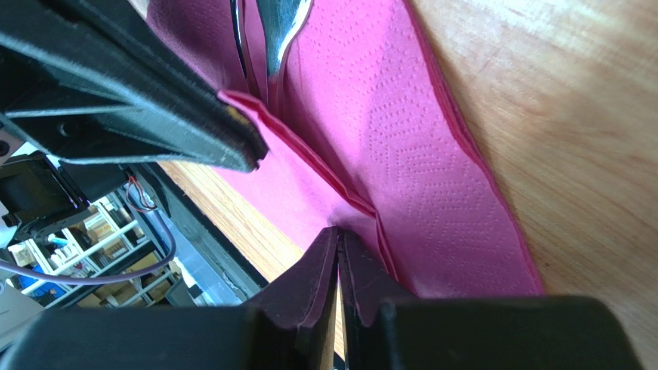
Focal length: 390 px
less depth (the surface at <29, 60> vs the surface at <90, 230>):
the surface at <29, 60>
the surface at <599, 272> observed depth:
7.4 cm
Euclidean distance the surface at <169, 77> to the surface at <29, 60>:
5.1 cm
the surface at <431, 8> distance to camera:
7.0 cm
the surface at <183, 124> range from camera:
11.2 cm
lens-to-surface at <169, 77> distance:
11.1 cm
